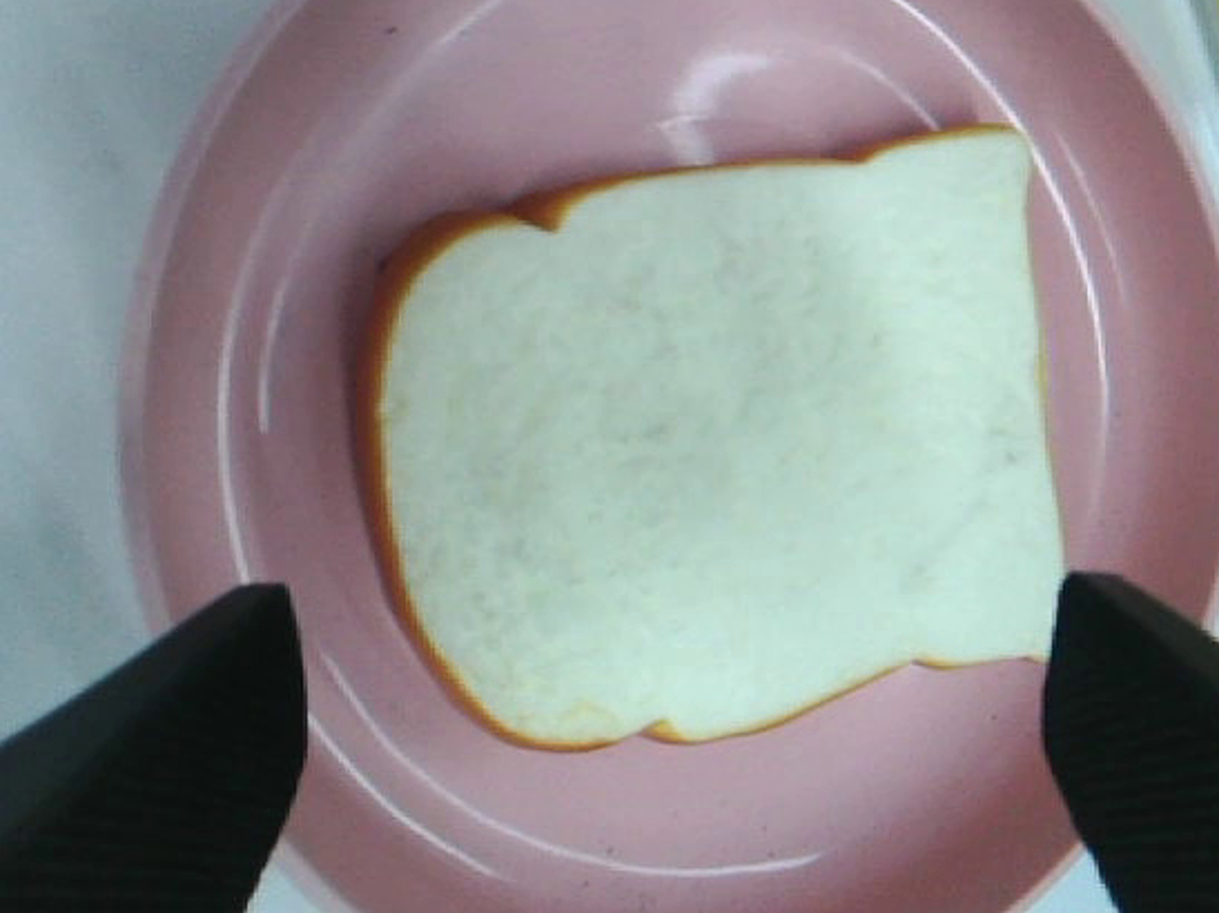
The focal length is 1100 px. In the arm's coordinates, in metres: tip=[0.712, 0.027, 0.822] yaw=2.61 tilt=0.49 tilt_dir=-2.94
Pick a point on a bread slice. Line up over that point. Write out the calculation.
Bread slice: at (705, 450)
Going straight down, the gripper lands at: (526, 545)
Offset right in the picture ≈ 0.031 m
Offset up in the picture ≈ 0.015 m
Picture right, in the arm's axes = (cos(yaw), sin(yaw)) = (cos(2.61), sin(2.61)) = (-0.862, 0.507)
Picture up, in the arm's axes = (-sin(yaw), cos(yaw)) = (-0.507, -0.862)
Move = offset right * picture right + offset up * picture up = 0.031 * (-0.862, 0.507) + 0.015 * (-0.507, -0.862) = (-0.034, 0.003) m
New position = tip + move = (0.712, 0.027) + (-0.034, 0.003) = (0.678, 0.030) m
Distance to move = sqrt((-0.034)^2 + 0.003^2) = 0.034 m
Lined up already (within 0.02 m)? 0.034 >= 0.02, so no
